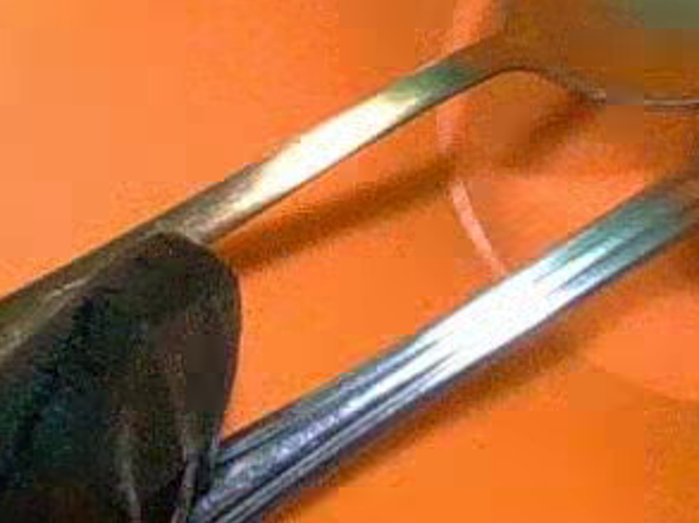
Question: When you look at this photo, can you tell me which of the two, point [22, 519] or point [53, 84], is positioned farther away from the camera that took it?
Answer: Point [53, 84]

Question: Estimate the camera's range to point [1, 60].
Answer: 0.118 m

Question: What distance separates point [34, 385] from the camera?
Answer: 0.076 m

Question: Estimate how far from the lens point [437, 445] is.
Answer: 0.113 m

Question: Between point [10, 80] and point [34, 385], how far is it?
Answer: 0.055 m

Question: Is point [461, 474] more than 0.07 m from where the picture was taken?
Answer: Yes

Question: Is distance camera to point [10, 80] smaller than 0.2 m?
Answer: Yes

